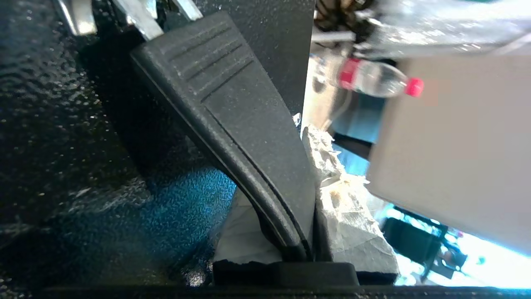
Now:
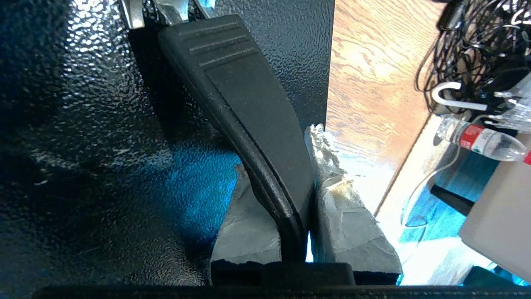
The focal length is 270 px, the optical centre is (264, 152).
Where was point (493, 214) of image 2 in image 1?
[390, 155]
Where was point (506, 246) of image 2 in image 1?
[406, 187]
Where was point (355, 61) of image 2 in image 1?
out of view
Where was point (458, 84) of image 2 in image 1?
[315, 11]
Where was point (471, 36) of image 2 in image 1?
out of view
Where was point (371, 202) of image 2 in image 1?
hidden
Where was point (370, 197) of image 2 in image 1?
hidden
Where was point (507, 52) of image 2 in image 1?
out of view
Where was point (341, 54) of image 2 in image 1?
out of view
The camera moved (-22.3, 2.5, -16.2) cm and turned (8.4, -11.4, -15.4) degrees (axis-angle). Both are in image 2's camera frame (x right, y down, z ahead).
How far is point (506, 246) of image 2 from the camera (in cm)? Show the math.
Same point in image 1: (406, 187)
Lens distortion: small
Corrected for the turn = (406, 187) rotated by (-8.4, 11.4, 15.4) degrees = (468, 288)
Shift in y = 288 - 246 = 42 px
Pixels from centre = 288 - 152 = 136 px
Depth = (focal length · move down - pixels from centre · move ahead) / shift = (270 · 2.5 - 136 · (-16.2)) / 42 = (675 - (-2203.2)) / 42 = 2878.2 / 42 = 68.5 cm
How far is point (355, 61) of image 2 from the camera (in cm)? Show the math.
Same point in image 1: out of view, so can't triangulate
Depth ≈ 49.2 cm
